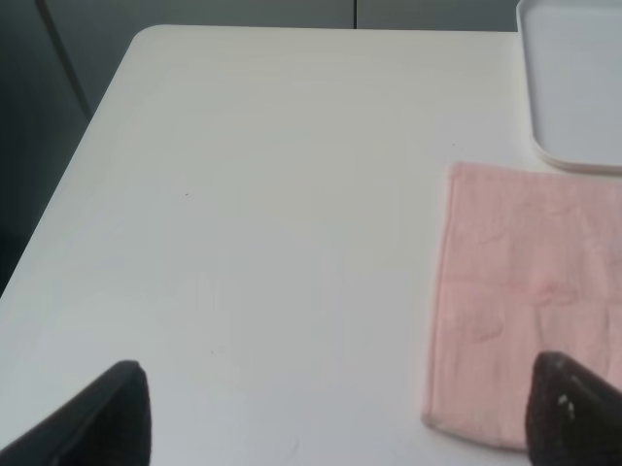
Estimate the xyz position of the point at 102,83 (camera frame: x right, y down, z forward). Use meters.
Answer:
(-0.282, -0.199, 0.810)

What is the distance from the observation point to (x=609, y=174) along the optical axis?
501 millimetres

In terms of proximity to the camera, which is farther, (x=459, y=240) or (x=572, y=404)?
(x=459, y=240)

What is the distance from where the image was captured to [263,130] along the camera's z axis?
1.792 ft

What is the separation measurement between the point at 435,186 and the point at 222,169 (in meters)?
0.184

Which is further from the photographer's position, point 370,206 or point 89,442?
point 370,206

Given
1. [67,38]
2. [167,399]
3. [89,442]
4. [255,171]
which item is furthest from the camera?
[67,38]

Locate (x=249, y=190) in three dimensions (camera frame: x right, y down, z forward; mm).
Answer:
(-51, -33, 499)

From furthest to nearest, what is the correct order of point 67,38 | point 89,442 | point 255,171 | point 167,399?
point 67,38 → point 255,171 → point 167,399 → point 89,442

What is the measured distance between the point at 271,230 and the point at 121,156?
163 mm

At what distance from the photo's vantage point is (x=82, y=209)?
1.614ft

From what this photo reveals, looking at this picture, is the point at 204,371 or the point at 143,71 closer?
the point at 204,371

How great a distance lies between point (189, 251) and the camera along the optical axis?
0.459 m

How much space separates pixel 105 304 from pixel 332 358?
0.170 metres

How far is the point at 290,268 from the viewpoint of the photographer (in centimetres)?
44.6

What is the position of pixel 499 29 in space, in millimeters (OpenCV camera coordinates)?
(220, -234, 694)

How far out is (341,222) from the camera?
47.3 centimetres

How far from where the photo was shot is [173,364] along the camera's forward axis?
0.399 meters

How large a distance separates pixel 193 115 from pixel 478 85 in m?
0.276

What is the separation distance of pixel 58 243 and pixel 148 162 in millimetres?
104

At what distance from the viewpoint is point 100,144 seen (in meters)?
0.541

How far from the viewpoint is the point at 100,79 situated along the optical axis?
0.803m

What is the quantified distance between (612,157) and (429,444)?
12.14 inches
